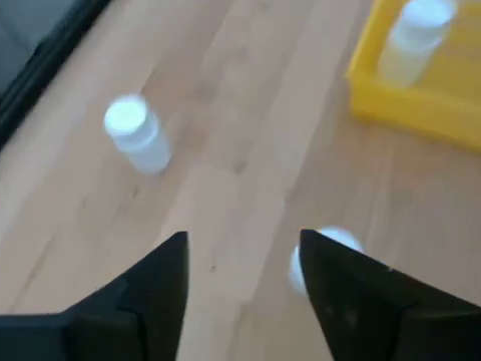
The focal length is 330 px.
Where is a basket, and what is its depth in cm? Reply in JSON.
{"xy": [464, 105], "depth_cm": 24.0}
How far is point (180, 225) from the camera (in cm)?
28.9
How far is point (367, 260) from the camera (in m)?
0.080
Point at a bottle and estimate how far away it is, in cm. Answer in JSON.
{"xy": [132, 124], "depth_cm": 25.0}
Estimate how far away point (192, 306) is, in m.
0.260
